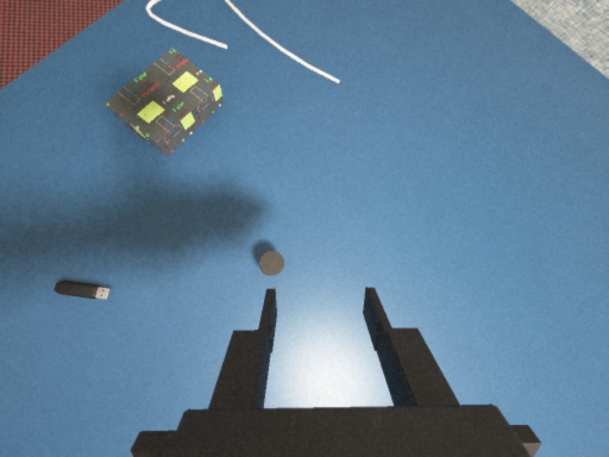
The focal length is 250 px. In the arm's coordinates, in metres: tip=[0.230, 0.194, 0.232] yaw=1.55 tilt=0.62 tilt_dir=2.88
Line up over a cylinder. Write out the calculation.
Cylinder: pixel (271, 263)
Going straight down, the gripper lands at: (288, 287)
Offset right in the picture ~ -0.024 m
Offset up in the picture ~ 0.030 m
Picture right, in the arm's axes = (cos(yaw), sin(yaw)) = (cos(1.55), sin(1.55)) = (0.021, 1.000)
Picture up, in the arm's axes = (-sin(yaw), cos(yaw)) = (-1.000, 0.021)
Move = offset right * picture right + offset up * picture up = -0.024 * (0.021, 1.000) + 0.030 * (-1.000, 0.021) = (-0.031, -0.023) m
New position = tip + move = (0.230, 0.194) + (-0.031, -0.023) = (0.199, 0.171) m
Length of the move = sqrt((-0.031)**2 + (-0.023)**2) = 0.039 m
Lined up before the move (within 0.02 m)? 0.039 >= 0.02, so no
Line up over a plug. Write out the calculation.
Plug: pixel (82, 289)
Going straight down, the gripper lands at: (288, 287)
Offset right in the picture ~ -0.233 m
Offset up in the picture ~ 0.003 m
Picture right, in the arm's axes = (cos(yaw), sin(yaw)) = (cos(1.55), sin(1.55)) = (0.021, 1.000)
Picture up, in the arm's axes = (-sin(yaw), cos(yaw)) = (-1.000, 0.021)
Move = offset right * picture right + offset up * picture up = -0.233 * (0.021, 1.000) + 0.003 * (-1.000, 0.021) = (-0.008, -0.233) m
New position = tip + move = (0.230, 0.194) + (-0.008, -0.233) = (0.222, -0.039) m
Length of the move = sqrt((-0.008)**2 + (-0.233)**2) = 0.233 m
Lined up before the move (within 0.02 m)? 0.233 >= 0.02, so no
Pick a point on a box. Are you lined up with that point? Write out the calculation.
Box: pixel (167, 101)
Going straight down, the gripper lands at: (288, 287)
Offset right in the picture ~ -0.154 m
Offset up in the picture ~ 0.229 m
Picture right, in the arm's axes = (cos(yaw), sin(yaw)) = (cos(1.55), sin(1.55)) = (0.021, 1.000)
Picture up, in the arm's axes = (-sin(yaw), cos(yaw)) = (-1.000, 0.021)
Move = offset right * picture right + offset up * picture up = -0.154 * (0.021, 1.000) + 0.229 * (-1.000, 0.021) = (-0.232, -0.149) m
New position = tip + move = (0.230, 0.194) + (-0.232, -0.149) = (-0.002, 0.045) m
Length of the move = sqrt((-0.232)**2 + (-0.149)**2) = 0.276 m
Lined up (within 0.02 m)? 0.276 >= 0.02, so no
